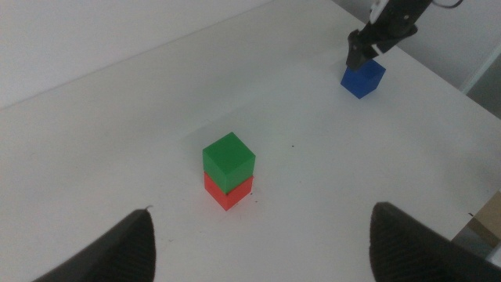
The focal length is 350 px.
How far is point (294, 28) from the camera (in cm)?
79.6
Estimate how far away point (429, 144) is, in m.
0.63
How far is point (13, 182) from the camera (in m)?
0.53
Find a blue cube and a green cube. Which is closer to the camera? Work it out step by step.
Blue cube: at (361, 81), depth ≈ 65.1 cm
Green cube: at (228, 157), depth ≈ 44.9 cm
Depths: 44.9 < 65.1
Closer to the camera: green cube
